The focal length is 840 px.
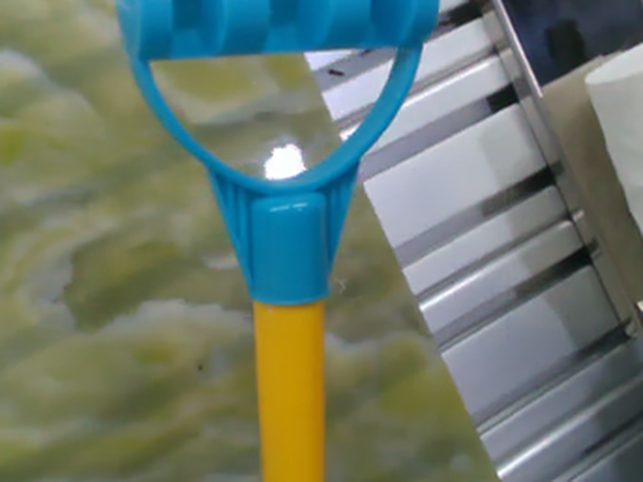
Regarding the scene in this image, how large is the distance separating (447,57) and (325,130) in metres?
0.065

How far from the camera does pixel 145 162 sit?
1.036ft

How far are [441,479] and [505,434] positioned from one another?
3.5 centimetres

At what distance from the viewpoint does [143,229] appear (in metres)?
0.314

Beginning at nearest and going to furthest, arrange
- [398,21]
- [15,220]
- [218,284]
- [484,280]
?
[398,21]
[15,220]
[218,284]
[484,280]

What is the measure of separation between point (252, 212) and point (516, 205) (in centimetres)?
25.5

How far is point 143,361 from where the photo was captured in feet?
1.023

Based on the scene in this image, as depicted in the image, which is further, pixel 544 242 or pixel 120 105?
pixel 544 242

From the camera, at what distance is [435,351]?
35.2 centimetres

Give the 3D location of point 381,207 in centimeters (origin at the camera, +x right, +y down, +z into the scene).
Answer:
(2.5, -1.4, 34.8)

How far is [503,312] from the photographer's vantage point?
0.365 m

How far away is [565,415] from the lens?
1.221 ft

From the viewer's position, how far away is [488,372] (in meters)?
0.360

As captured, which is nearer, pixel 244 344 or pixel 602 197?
pixel 244 344

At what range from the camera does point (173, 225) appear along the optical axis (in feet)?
1.044

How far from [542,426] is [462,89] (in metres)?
0.150

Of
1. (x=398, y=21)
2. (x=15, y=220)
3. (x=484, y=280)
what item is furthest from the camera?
(x=484, y=280)

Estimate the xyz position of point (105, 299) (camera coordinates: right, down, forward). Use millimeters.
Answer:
(-79, 21, 309)

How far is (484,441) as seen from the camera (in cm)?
35.8

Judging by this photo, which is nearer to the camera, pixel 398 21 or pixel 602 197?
pixel 398 21

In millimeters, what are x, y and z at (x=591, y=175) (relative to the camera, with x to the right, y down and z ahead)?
(118, -29, 375)

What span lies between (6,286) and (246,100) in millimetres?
113

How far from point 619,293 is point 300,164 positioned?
0.516 ft
